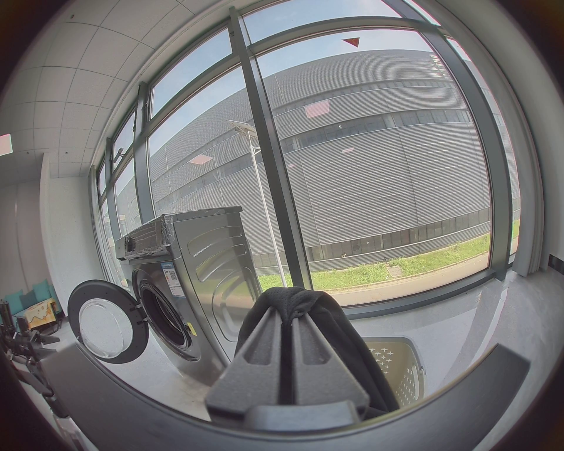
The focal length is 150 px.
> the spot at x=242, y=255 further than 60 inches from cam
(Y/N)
N.
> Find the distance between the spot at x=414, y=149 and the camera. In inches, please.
24.4
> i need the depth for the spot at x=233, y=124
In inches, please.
37.3
